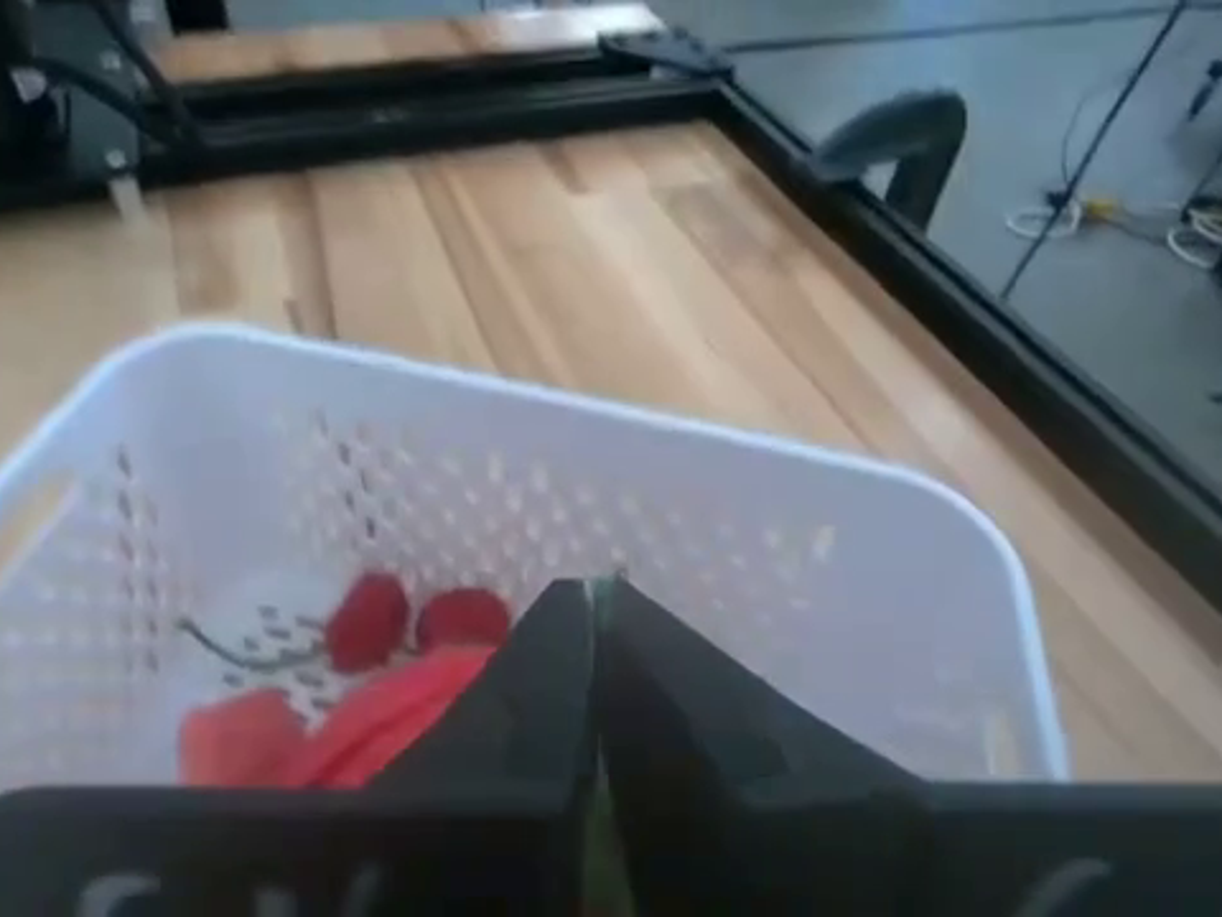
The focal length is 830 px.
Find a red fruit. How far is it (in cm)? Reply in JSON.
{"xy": [365, 627], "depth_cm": 22.0}
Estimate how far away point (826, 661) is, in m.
0.20
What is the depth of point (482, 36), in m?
0.51
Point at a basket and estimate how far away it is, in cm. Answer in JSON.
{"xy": [253, 467], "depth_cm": 21.7}
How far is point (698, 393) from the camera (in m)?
0.31
